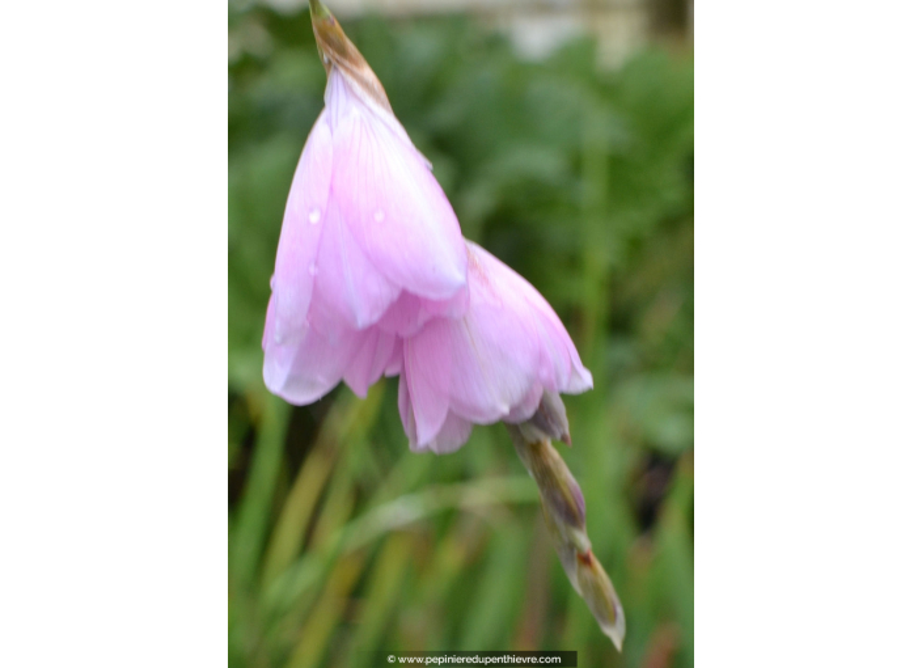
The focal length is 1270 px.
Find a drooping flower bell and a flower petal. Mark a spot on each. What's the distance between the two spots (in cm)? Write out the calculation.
Drooping flower bell: at (486, 359), depth ~ 17.7 cm
Flower petal: at (393, 199), depth ~ 17.6 cm
Offset across the image ~ 2.6 cm
Depth offset = 17.7 - 17.6 = 0.1 cm
Distance = sqrt(offset across the image**2 + depth offset**2) = sqrt(2.6**2 + 0.1**2) = 2.6 cm
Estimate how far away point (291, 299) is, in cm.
17.5
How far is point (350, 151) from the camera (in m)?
0.181
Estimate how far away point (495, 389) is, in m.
0.174
